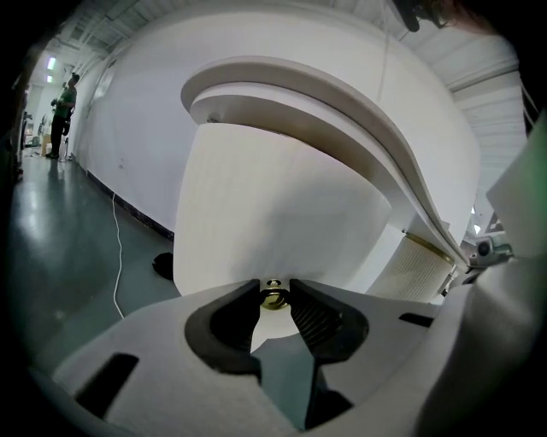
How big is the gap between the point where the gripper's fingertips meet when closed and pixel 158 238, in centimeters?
113.6

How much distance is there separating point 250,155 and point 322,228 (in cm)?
7.6

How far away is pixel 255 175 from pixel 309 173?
38 millimetres

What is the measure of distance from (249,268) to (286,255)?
32mm

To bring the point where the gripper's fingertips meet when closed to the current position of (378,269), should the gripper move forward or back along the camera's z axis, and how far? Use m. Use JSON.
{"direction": "forward", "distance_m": 0.412}

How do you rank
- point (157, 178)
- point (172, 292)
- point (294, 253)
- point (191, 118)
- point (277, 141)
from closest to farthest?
point (277, 141) → point (294, 253) → point (172, 292) → point (191, 118) → point (157, 178)

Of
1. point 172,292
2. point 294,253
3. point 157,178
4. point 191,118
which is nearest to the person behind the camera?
point 294,253

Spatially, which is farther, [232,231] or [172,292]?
[172,292]

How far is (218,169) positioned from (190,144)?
84.9cm

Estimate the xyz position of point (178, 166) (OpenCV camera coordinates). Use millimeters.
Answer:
(-629, -325, 691)

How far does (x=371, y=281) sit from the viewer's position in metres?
0.538

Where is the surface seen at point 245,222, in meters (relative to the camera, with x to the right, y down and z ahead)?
(-0.022, 0.005, 0.093)

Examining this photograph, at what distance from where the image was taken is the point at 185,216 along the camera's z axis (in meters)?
0.102

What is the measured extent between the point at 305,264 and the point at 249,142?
105 mm

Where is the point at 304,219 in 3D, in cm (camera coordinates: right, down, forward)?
(2.2, 0.3, 9.5)

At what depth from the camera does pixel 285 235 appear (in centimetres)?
9.6

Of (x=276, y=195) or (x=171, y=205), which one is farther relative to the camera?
(x=171, y=205)

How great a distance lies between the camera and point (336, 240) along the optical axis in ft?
0.338

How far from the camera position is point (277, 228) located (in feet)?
0.311

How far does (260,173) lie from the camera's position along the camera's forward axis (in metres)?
0.085

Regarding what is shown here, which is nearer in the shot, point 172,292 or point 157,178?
point 172,292

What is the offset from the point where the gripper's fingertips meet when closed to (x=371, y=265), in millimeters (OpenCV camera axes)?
(471, 192, 419)

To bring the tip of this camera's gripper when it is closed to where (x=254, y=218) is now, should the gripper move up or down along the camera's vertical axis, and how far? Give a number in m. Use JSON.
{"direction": "up", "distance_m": 0.052}

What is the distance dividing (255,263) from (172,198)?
0.964m

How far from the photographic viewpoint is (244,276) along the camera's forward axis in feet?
0.328

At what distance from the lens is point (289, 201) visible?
9.0 cm

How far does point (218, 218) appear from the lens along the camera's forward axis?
9.5 centimetres
